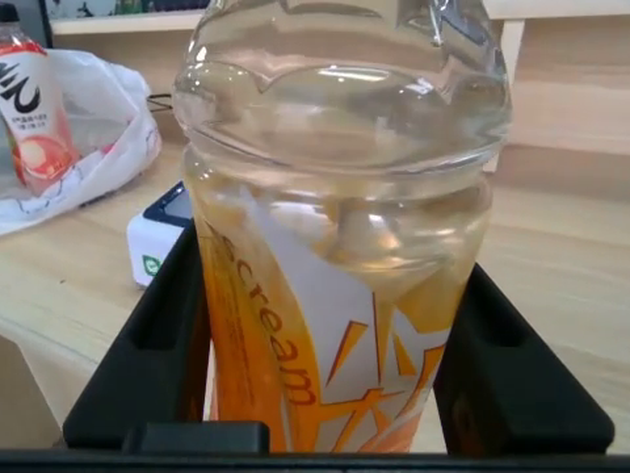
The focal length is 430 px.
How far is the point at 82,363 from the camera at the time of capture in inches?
11.51

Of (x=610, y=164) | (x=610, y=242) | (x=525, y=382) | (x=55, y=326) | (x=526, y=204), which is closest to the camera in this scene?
(x=525, y=382)

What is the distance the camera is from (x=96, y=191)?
0.49 meters

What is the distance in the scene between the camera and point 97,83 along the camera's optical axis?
0.58 metres

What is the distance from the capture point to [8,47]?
0.42 metres

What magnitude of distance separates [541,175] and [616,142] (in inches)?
4.32

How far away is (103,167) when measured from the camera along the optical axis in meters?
0.49

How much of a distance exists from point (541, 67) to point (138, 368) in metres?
0.58

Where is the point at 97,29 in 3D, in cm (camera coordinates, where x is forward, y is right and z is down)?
(67.2, -34.9, -33.2)

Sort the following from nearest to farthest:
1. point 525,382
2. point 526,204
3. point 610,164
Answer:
point 525,382 < point 526,204 < point 610,164

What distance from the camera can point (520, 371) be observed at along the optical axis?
0.261ft

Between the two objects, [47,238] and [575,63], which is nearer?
[47,238]

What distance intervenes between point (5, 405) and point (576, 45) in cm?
146.2

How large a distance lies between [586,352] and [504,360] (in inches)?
9.94

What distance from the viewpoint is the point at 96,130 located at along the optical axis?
0.59 meters

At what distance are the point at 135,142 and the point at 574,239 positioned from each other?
48.2cm

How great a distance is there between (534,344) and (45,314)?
362 mm

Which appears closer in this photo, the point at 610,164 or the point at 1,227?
the point at 1,227

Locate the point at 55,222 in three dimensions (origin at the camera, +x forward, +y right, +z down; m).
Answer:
(0.465, -0.290, -0.015)

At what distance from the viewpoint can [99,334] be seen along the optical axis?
1.027ft

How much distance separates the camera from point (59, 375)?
323mm

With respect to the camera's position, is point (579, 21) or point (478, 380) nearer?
point (478, 380)

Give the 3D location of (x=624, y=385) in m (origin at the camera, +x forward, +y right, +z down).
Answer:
(0.267, 0.179, 0.087)
